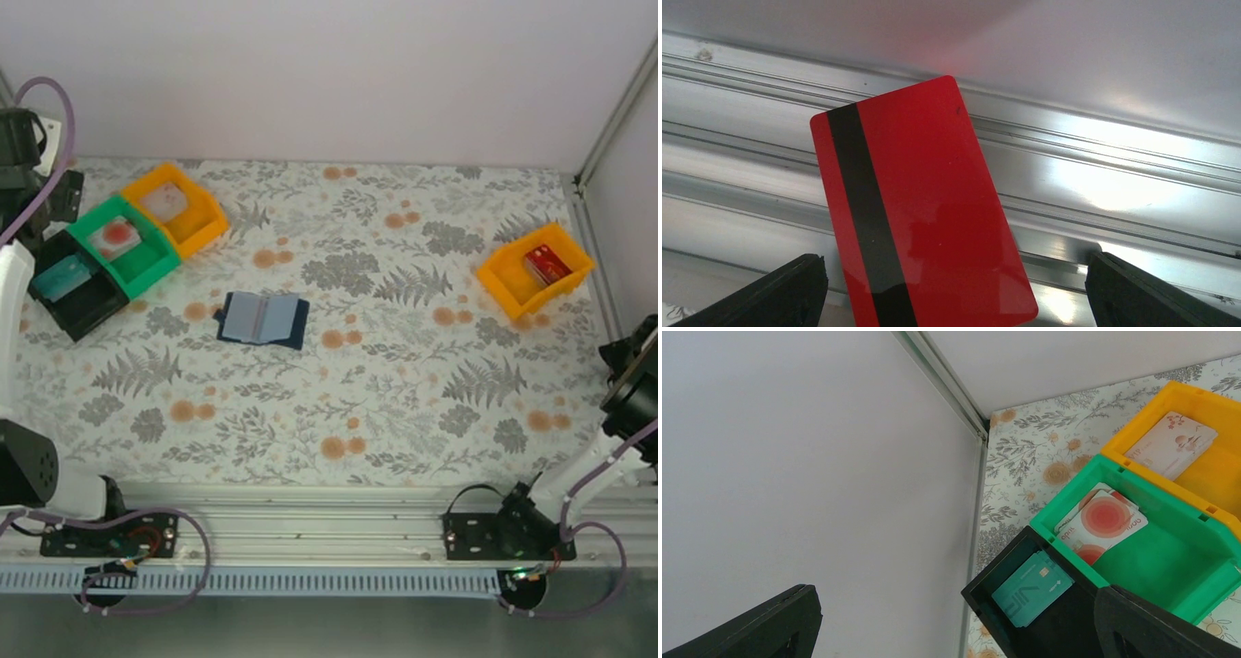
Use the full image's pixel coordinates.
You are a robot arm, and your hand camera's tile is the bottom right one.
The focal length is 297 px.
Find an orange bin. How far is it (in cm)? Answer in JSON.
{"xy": [1208, 478], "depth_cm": 35.3}
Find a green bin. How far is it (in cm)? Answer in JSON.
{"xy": [1181, 576], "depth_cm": 33.0}
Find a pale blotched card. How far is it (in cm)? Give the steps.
Pixel: (1171, 443)
Edge pixels: (1154, 426), (1190, 464)
Size in pixels = √((1190 − 1154)² + (464 − 426)²) = 52 px
Actual size ≈ 6.1 cm
Depth = focal length × actual size / size in pixels = 297 × 6.1 / 52 = 34.8 cm
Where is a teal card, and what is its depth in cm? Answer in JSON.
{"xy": [1032, 588], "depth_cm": 38.3}
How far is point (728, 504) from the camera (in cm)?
21.9
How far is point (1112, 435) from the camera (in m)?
0.436
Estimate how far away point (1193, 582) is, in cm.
29.7
